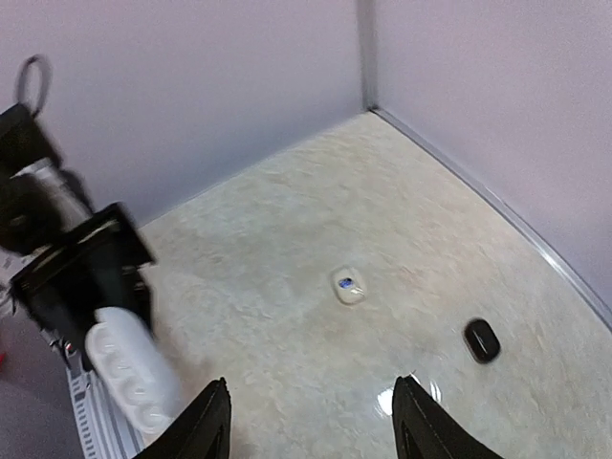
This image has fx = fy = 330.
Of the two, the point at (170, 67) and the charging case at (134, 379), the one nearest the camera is the charging case at (134, 379).
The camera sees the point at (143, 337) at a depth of 13.7 centimeters.
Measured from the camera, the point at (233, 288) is 51.4 centimeters away.
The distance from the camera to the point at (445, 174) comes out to 59.7 centimeters.
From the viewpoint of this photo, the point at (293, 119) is 71.8 centimeters away.
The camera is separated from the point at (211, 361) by 44.3 centimeters.
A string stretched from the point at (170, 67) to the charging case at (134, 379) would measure 53.7 centimeters.
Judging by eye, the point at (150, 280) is 54.6 centimeters from the camera.
